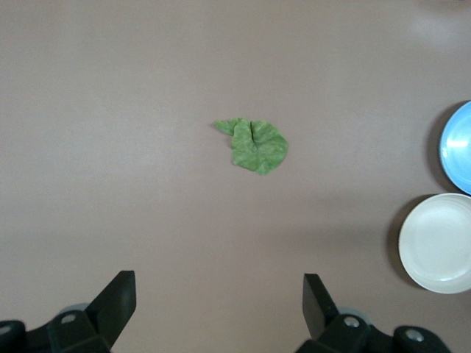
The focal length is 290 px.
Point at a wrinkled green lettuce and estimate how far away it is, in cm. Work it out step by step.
Position in the image: (259, 146)
Edge pixels: (243, 118), (269, 171)
Span in the image = sqrt((269 - 243)**2 + (171 - 118)**2) = 59 px
Real span ~ 11.7 cm
Distance from the camera = focal length * real span / span in the image = 290 * 11.7 / 59 = 57.5 cm
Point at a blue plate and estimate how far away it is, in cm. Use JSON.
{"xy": [455, 143], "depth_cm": 55.7}
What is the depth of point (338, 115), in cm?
56.3
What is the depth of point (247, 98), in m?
0.560
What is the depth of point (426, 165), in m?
0.569
